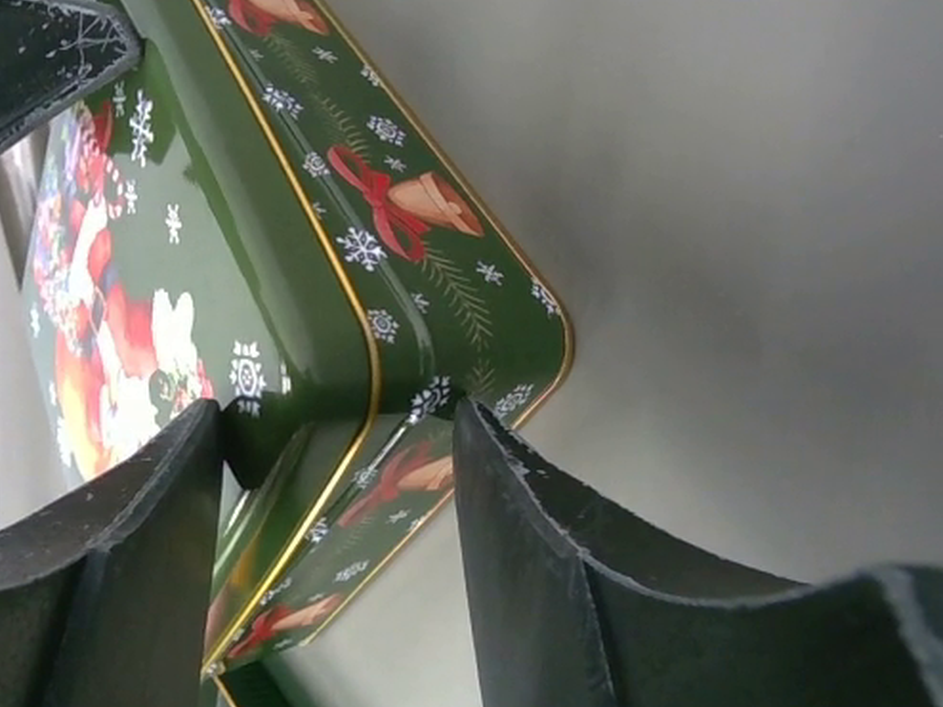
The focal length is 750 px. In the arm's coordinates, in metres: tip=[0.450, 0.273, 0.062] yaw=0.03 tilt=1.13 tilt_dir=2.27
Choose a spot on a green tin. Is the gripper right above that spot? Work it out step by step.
Green tin: pixel (258, 241)
Spot straight below the gripper: (343, 415)
Error right in the picture ≈ -0.009 m
Error up in the picture ≈ 0.033 m
Picture right, in the arm's axes = (cos(yaw), sin(yaw)) = (cos(0.03), sin(0.03)) = (1.000, 0.030)
Picture up, in the arm's axes = (-sin(yaw), cos(yaw)) = (-0.030, 1.000)
Move = error right · picture right + error up · picture up = -0.009 · (1.000, 0.030) + 0.033 · (-0.030, 1.000) = (-0.010, 0.033) m
New position = tip + move = (0.450, 0.273) + (-0.010, 0.033) = (0.440, 0.306) m
Length of the move = √((-0.010)² + 0.033²) = 0.034 m
Lined up (within 0.02 m)? 0.034 ≥ 0.02, so no
